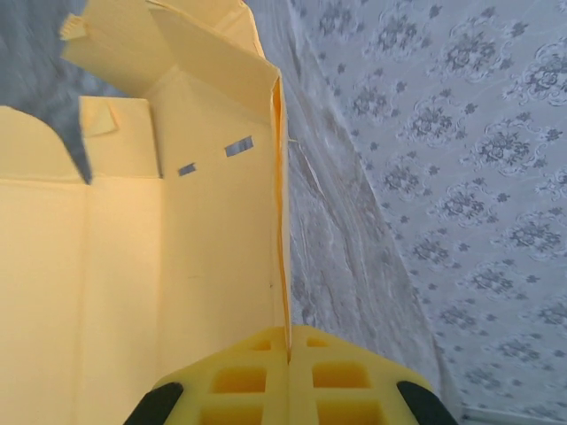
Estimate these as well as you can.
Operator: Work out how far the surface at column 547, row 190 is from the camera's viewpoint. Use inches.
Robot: 15.4 inches
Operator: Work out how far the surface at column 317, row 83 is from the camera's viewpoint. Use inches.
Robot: 17.8 inches
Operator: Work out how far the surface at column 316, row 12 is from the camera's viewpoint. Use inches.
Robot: 18.1 inches
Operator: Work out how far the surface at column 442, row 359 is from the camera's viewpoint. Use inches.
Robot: 21.0 inches
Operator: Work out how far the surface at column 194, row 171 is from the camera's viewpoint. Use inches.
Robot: 6.3 inches
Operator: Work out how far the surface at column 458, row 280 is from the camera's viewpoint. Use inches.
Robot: 19.6 inches
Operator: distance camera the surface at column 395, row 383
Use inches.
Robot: 2.5 inches
